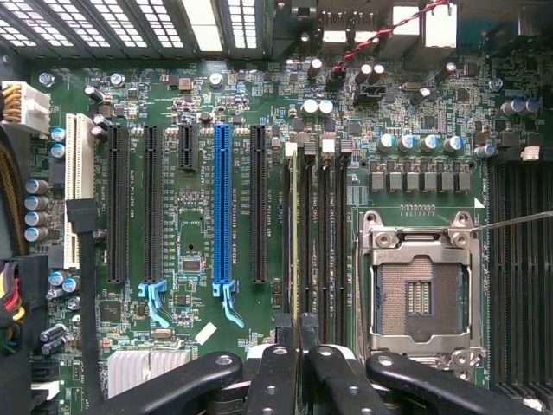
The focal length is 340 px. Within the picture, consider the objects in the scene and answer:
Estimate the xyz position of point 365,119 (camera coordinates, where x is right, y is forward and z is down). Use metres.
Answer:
(0.054, 0.207, -0.053)

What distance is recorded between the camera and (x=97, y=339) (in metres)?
0.20

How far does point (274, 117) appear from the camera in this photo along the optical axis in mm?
205

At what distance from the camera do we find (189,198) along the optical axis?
202 mm

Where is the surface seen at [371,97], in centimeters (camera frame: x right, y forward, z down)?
(5.5, 19.8, -6.4)

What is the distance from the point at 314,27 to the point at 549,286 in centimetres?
20.9

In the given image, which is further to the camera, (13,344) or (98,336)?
(98,336)

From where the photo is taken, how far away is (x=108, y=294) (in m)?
0.20

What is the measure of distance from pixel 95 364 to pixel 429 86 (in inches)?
10.22

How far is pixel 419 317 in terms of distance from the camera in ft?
0.66

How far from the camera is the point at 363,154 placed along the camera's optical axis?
0.675ft

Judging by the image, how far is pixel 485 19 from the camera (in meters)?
0.20

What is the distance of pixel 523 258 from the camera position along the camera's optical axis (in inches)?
8.09

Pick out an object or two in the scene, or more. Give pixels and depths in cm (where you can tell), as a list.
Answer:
- ram (293, 225)
- open CPU socket (421, 290): 20.1 cm

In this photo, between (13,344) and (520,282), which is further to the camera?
(520,282)

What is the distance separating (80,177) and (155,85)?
2.72 inches

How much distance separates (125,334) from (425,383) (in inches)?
6.73
